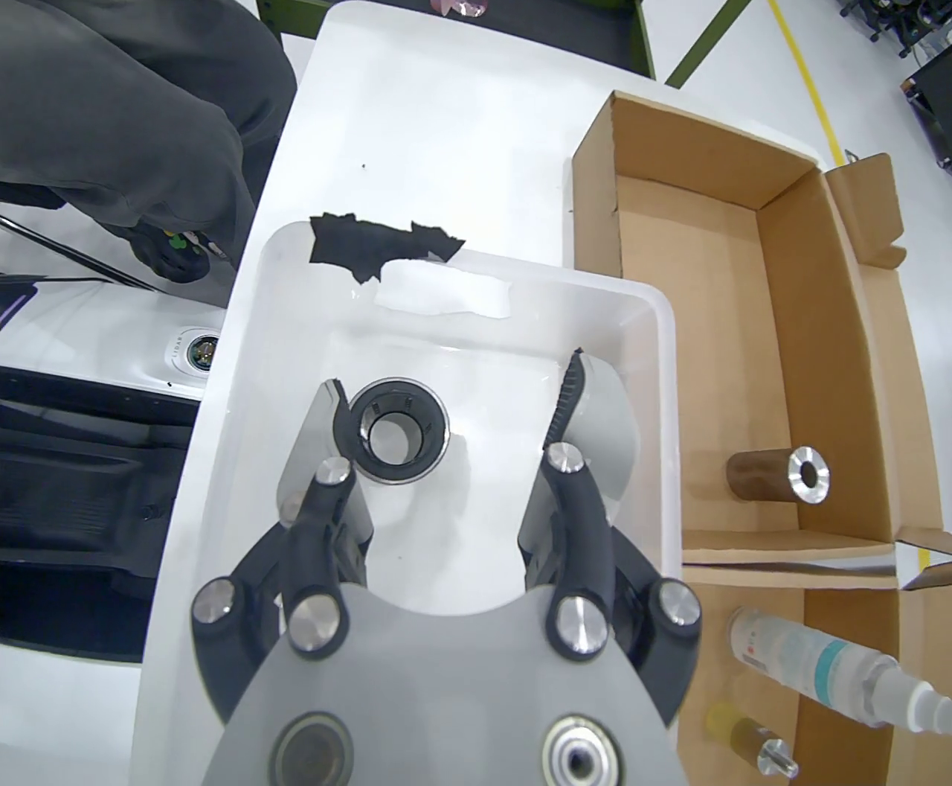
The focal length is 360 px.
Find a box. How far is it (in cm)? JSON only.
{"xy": [775, 260], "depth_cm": 32.0}
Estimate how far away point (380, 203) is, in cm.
27.5
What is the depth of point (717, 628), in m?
0.242
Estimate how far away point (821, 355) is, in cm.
27.5
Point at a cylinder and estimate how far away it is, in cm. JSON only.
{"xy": [785, 473], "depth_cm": 22.8}
